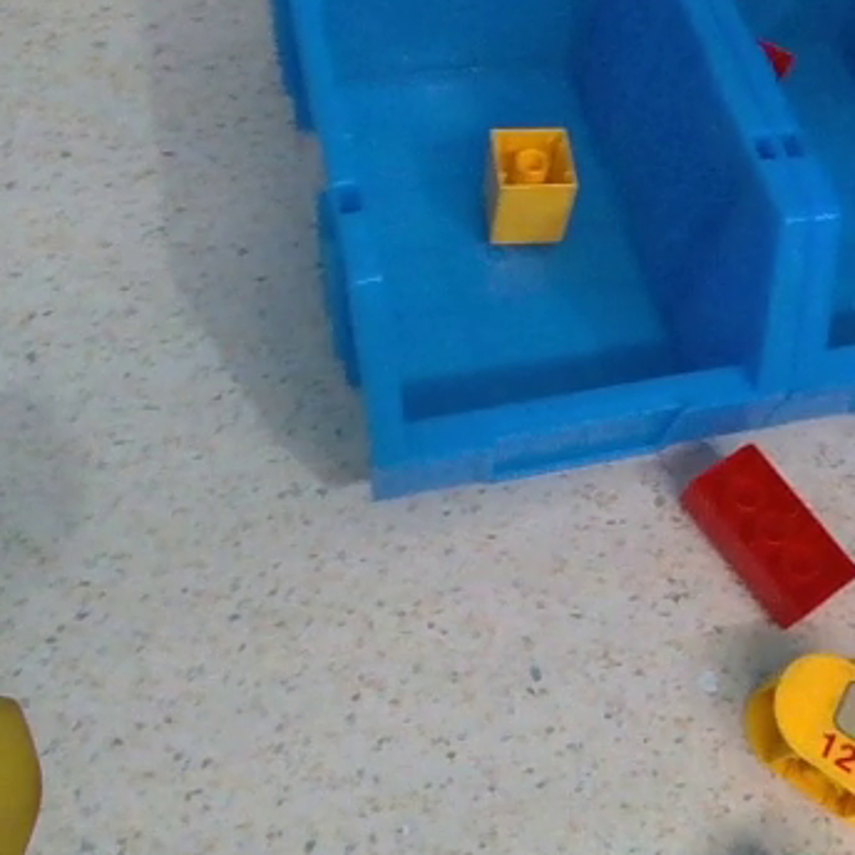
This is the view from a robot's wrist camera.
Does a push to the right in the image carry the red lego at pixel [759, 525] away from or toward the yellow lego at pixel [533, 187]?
away from
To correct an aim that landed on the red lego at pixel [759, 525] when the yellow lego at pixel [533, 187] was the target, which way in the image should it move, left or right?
left
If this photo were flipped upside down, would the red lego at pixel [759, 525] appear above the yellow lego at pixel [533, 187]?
yes
